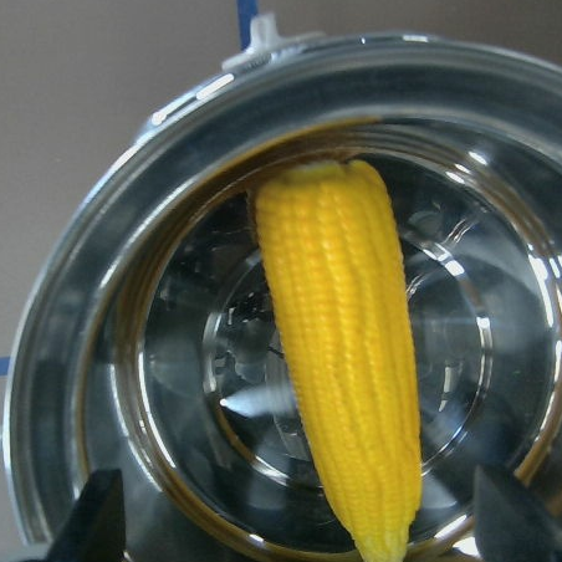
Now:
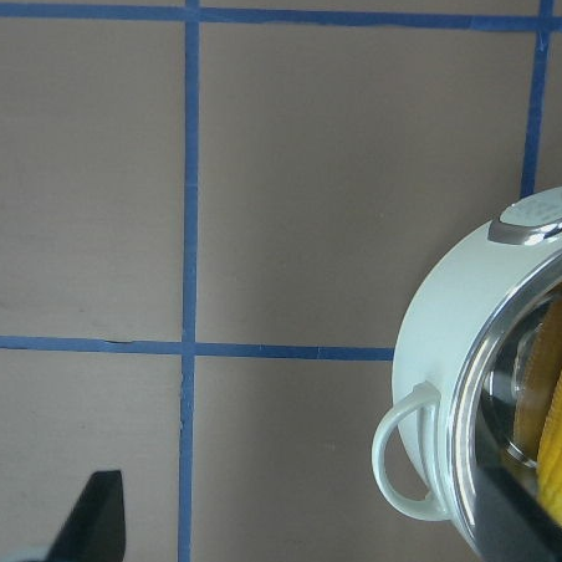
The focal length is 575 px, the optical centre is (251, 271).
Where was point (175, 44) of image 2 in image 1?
out of view
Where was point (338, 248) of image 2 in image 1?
[1, 211]
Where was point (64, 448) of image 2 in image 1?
out of view
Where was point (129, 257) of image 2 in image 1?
out of view
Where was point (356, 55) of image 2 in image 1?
out of view
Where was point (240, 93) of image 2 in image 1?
out of view
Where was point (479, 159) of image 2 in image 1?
[175, 58]
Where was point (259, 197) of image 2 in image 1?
out of view
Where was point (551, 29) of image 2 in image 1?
out of view
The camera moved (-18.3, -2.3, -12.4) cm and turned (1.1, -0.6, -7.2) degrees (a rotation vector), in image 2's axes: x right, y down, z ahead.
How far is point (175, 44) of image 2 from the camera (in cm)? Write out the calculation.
Match in image 1: out of view, so can't triangulate
Depth by eye ≈ 40.0 cm
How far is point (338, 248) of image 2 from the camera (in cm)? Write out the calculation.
Match in image 1: (1, 211)
Lens distortion: small
Without the rotation = (1, 211) rotated by (-1.1, 0.6, 7.2) degrees = (17, 192)
Disparity in x = 17 - 338 = -321 px
Pixels from centre = 17 - 251 = -234 px
Depth = (focal length × move right - pixels from centre × move ahead) / disparity = (575 × (-18.3) - (-234) × (-12.4)) / (-321) = (-10522.5 - 2901.6) / (-321) = -13424.1 / (-321) = 41.8 cm
